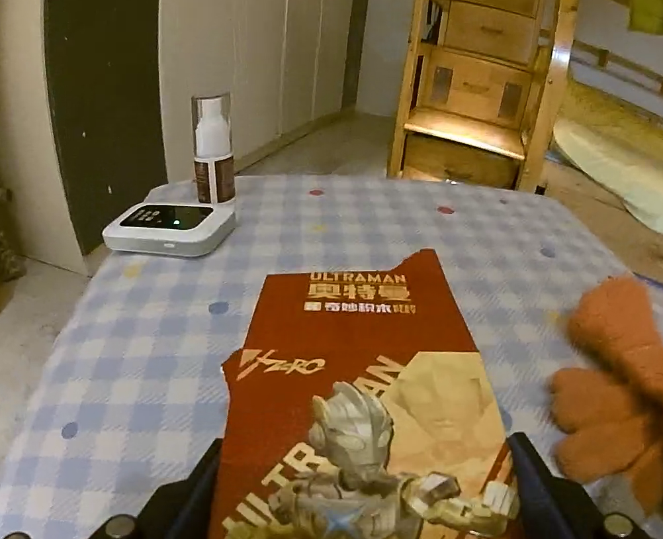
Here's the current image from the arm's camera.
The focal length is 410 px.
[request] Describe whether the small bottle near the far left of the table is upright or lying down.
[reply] Standing upright
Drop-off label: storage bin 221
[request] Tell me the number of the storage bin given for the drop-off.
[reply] 221
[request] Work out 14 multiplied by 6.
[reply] 84
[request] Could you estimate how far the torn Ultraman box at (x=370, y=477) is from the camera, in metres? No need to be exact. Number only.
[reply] 0.09
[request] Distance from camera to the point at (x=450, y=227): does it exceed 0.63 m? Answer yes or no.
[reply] no
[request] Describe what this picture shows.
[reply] A red Ultraman package is held by a gripper over a table with a blue and white checked cloth, with a bottle, a small white device and an orange fuzzy item also on the table.
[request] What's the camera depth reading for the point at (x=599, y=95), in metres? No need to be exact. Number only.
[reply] 1.83
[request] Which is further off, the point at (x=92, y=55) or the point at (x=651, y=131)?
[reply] point at (x=651, y=131)
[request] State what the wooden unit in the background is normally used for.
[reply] It is normally used for storing things in its drawers and on its shelf.
